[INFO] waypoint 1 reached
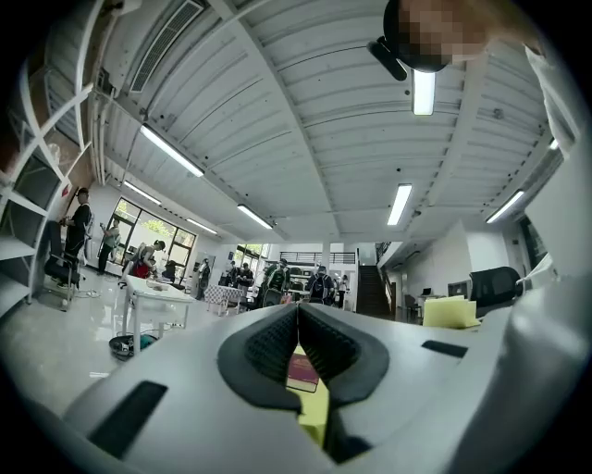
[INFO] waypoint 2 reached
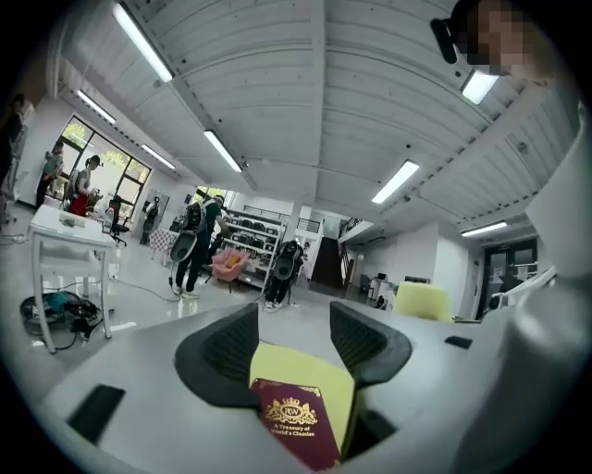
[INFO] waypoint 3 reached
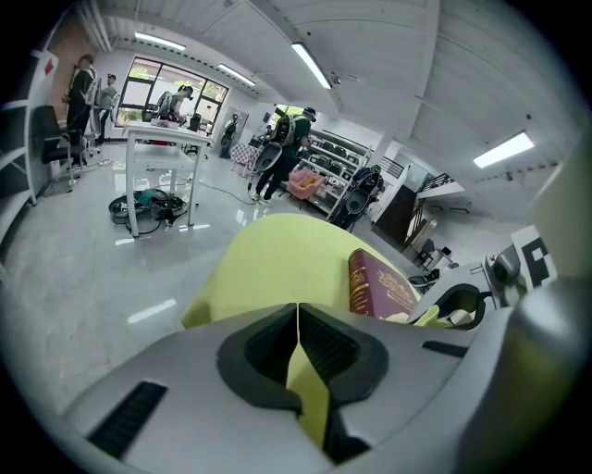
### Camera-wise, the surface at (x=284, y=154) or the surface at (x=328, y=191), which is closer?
Looks like the surface at (x=284, y=154).

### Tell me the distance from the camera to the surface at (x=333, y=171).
Somewhere near 3.18 meters.

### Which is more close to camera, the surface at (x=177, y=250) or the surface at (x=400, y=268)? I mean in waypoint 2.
The surface at (x=177, y=250) is closer.

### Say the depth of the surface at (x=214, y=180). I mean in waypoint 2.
Roughly 4.20 meters.

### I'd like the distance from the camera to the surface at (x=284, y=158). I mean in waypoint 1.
Roughly 1.97 meters from the viewpoint.

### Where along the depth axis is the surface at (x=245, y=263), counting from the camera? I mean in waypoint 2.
The depth is 3.01 meters.

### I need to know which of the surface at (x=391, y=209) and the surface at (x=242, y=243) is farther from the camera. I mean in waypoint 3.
I'd go with the surface at (x=391, y=209).

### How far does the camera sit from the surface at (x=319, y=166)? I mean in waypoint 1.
About 2.01 meters.

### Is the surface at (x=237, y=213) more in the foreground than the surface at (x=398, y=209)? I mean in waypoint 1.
No

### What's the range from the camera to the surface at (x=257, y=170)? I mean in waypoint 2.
3.18 meters, roughly.

